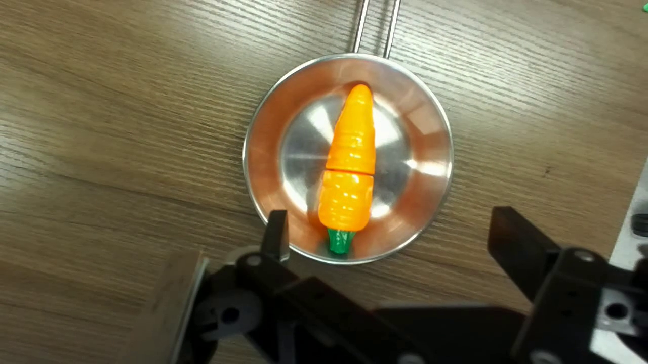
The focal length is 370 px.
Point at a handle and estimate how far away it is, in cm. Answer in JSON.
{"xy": [358, 38], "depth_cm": 25.8}
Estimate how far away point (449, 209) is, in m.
0.281
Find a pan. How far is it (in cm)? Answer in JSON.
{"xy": [289, 137], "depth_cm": 26.4}
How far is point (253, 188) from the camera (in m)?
0.246
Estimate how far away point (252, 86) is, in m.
0.264
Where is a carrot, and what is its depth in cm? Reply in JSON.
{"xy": [347, 181], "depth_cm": 23.9}
